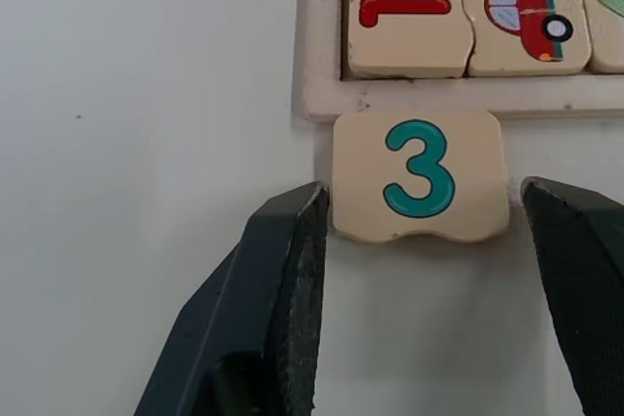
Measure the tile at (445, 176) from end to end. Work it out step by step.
Physical size ≈ 3.6 cm
Opposite edges: (333, 176), (508, 176)
Size in the image = 508 - 333 = 175 px
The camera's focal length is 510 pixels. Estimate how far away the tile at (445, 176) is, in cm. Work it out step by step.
Distance from the camera = focal length × physical size / size in the image = 510 × 3.6 / 175 = 10.5 cm
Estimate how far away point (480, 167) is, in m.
0.104
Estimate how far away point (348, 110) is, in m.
0.110
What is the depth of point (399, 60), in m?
0.110
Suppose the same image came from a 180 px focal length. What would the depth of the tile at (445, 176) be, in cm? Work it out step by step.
Distance from the camera = focal length × physical size / size in the image = 180 × 3.6 / 175 = 3.7 cm
